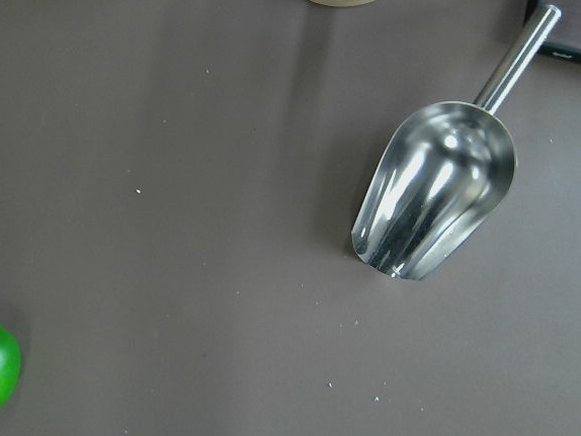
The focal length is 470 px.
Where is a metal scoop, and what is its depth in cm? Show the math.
Location: (444, 172)
Opposite edges: (428, 106), (511, 180)
Apparent size = sqrt((511 - 428)**2 + (180 - 106)**2) = 111 px
True size ~ 8.5 cm
Depth = focal length * true size / apparent size = 470 * 8.5 / 111 = 36.0 cm
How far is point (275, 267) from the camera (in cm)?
39.5
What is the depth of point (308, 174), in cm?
40.1
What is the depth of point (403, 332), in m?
0.391
